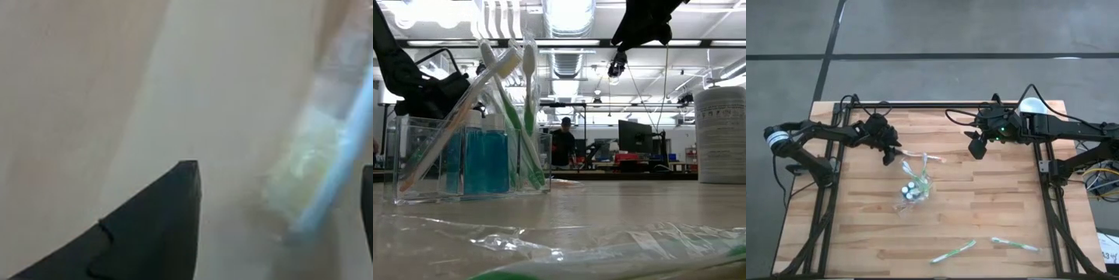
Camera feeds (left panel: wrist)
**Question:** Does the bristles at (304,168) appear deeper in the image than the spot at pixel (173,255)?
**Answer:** Yep.

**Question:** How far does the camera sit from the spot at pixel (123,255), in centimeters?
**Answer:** Looks like 6.8 centimeters.

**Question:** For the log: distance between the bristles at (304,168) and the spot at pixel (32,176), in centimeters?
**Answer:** Just about 6.7 centimeters.

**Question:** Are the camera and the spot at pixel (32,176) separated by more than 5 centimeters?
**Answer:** Yep.

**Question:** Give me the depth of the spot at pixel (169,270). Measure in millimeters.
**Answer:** Roughly 81 millimeters from the viewpoint.

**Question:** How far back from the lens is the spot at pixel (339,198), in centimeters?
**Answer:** Depth: 12.3 centimeters.

